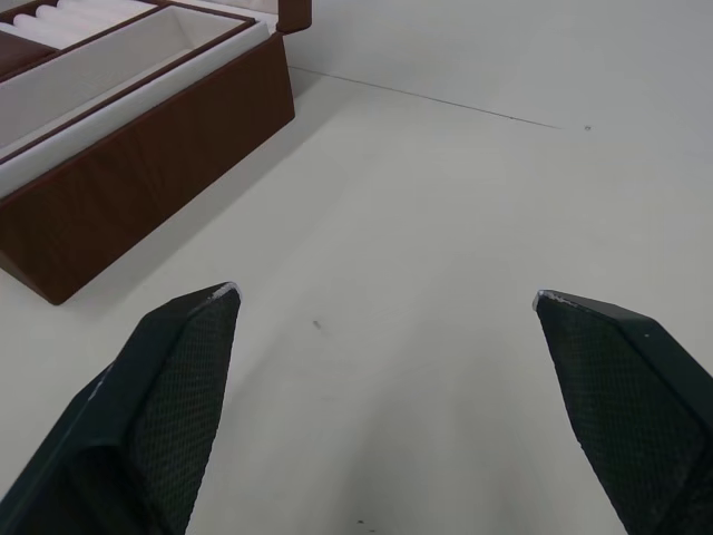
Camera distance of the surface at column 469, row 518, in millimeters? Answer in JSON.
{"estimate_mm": 114}

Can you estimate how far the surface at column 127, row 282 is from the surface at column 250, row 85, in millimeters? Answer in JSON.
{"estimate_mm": 117}

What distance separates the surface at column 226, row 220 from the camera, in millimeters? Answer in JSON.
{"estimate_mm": 212}

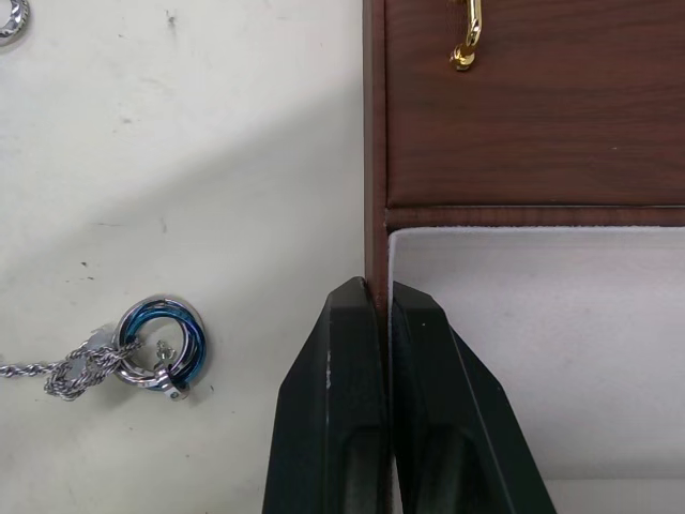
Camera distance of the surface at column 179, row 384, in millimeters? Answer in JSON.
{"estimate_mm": 104}

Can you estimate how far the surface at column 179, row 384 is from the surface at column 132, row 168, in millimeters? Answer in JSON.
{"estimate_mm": 59}

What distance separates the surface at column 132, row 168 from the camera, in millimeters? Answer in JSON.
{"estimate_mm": 113}

